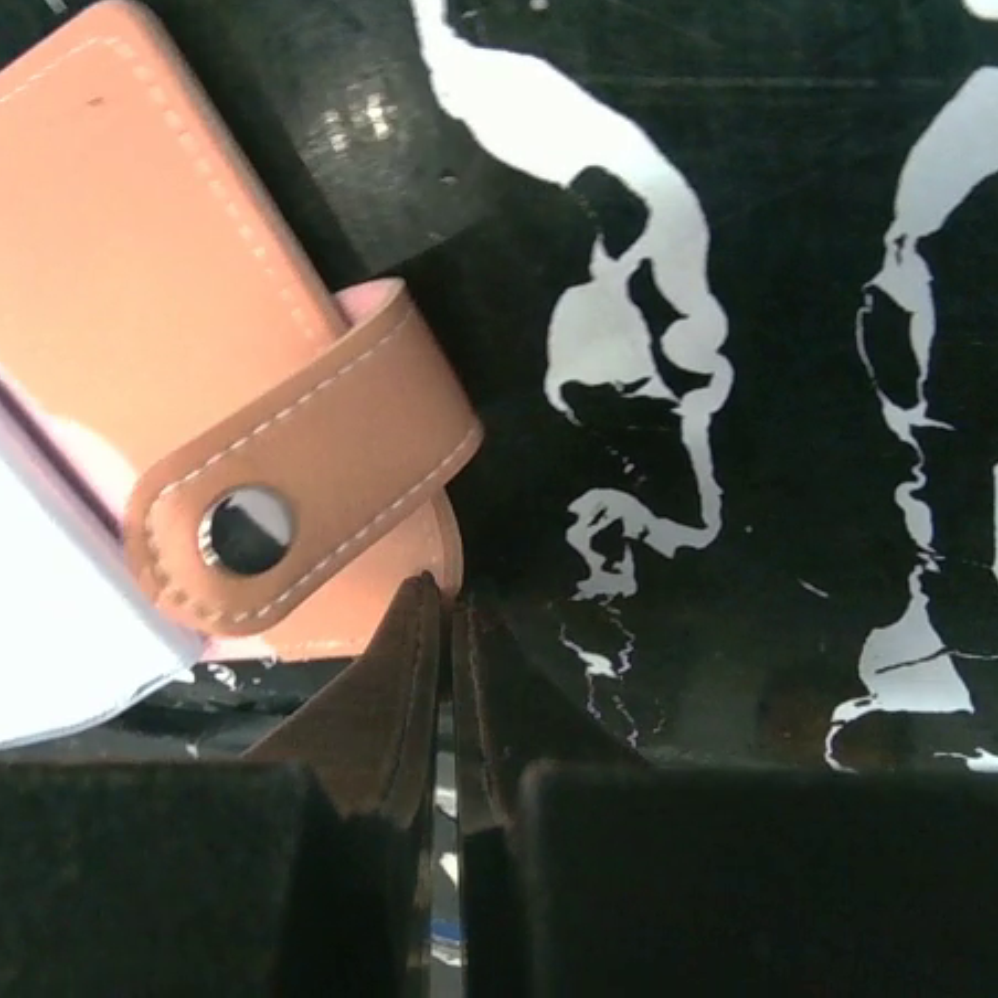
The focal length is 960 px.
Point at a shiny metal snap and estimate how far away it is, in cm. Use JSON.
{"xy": [248, 528], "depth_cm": 10.4}
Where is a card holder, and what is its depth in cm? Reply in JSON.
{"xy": [65, 215], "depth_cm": 12.1}
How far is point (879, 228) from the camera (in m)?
0.092
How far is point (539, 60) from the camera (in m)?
0.094
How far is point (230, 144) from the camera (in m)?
0.112
